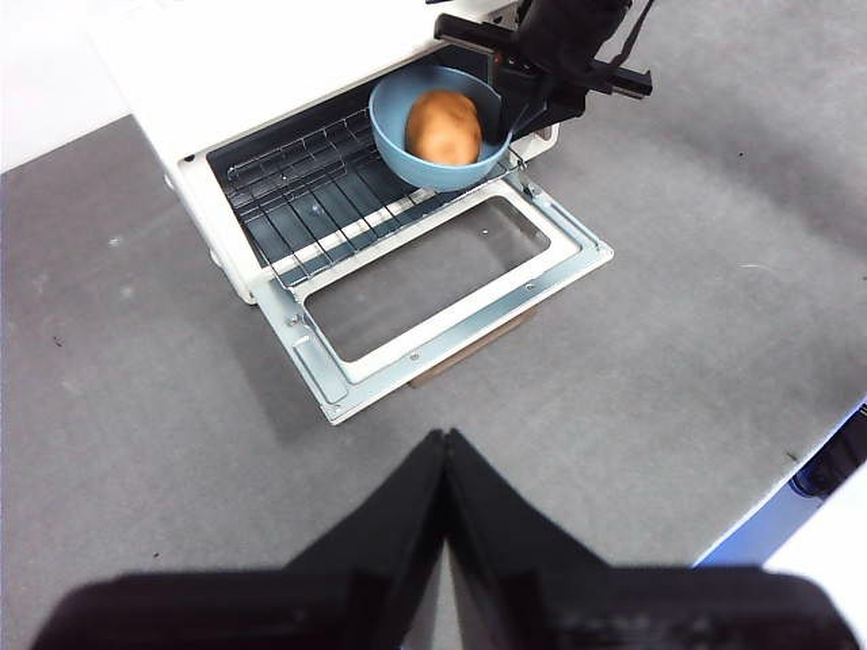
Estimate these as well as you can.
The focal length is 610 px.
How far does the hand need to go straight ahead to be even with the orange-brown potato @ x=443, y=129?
Approx. 43.2 centimeters.

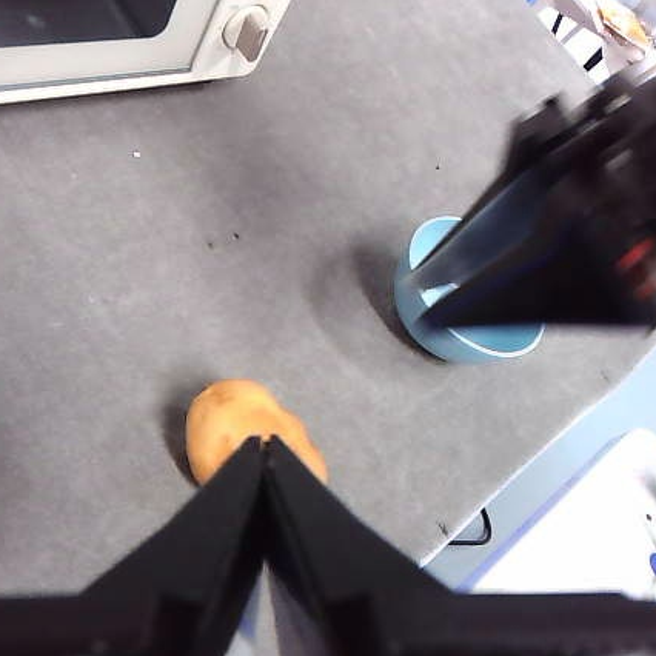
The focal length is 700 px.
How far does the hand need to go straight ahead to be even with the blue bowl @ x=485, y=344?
Approx. 35.4 centimeters.

